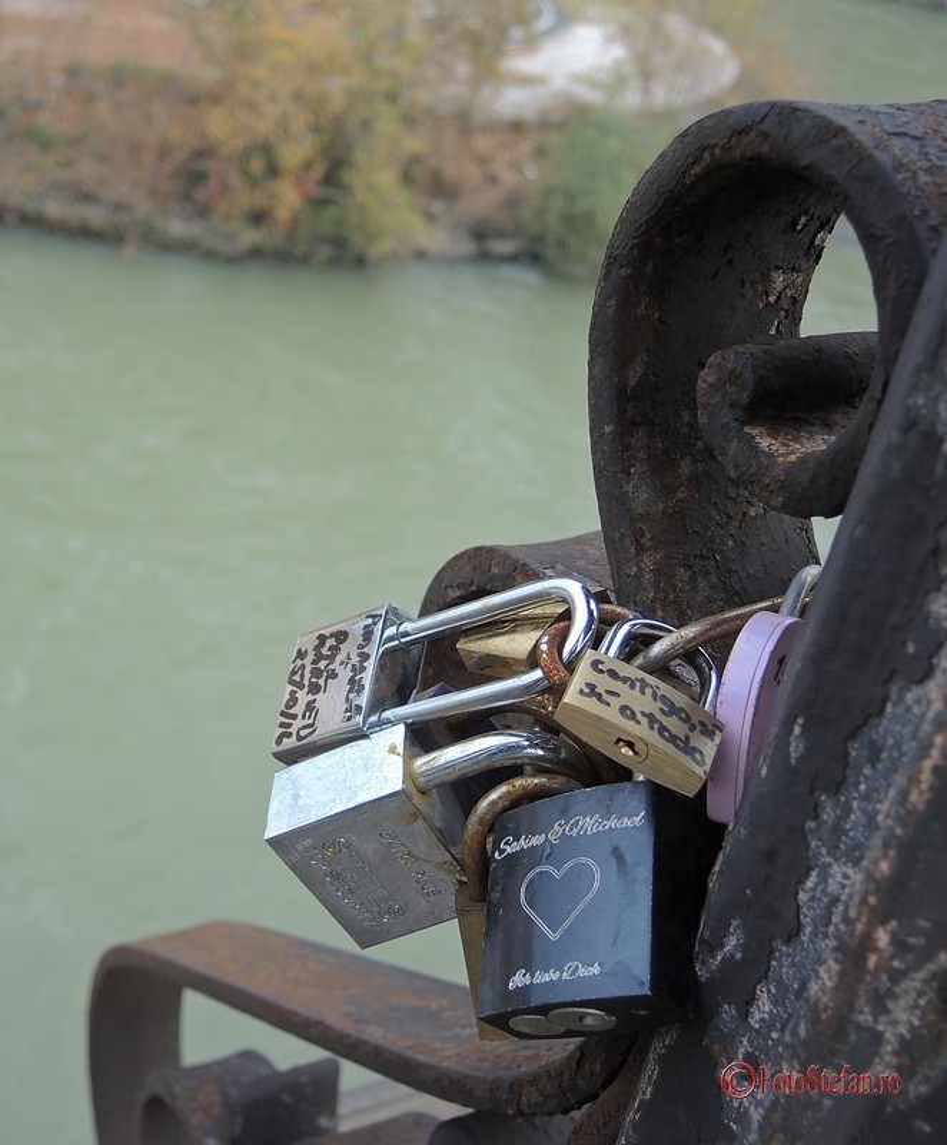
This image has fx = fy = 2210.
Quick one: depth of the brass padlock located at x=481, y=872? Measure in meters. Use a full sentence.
The brass padlock located at x=481, y=872 lies at roughly 0.541 m from the camera.

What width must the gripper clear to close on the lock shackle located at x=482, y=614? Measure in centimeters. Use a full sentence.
The physical width of the lock shackle located at x=482, y=614 comes out to 2.8 cm.

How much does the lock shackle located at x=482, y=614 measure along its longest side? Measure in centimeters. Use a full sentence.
Physically, the lock shackle located at x=482, y=614 is about 6.5 cm in length.

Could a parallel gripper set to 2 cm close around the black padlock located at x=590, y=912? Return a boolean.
False

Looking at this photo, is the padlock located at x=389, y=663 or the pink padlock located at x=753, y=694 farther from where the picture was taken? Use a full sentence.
Seen from the camera, of the padlock located at x=389, y=663 and the pink padlock located at x=753, y=694 the further one is the padlock.

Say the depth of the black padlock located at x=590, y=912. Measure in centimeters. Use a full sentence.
The black padlock located at x=590, y=912 sits 49.5 cm from the camera.

